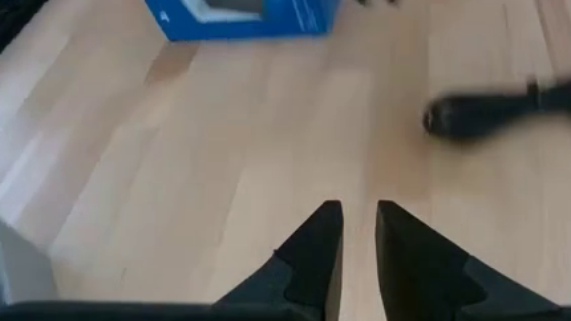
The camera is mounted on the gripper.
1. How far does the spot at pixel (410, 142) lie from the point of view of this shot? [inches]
12.7 in
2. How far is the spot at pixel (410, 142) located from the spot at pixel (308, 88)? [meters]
0.113 m
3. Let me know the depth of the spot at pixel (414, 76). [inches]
14.3 in
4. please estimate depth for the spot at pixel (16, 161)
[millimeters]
435 mm
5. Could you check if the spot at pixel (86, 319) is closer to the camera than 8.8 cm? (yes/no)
yes
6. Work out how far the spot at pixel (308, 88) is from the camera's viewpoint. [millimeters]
390 mm
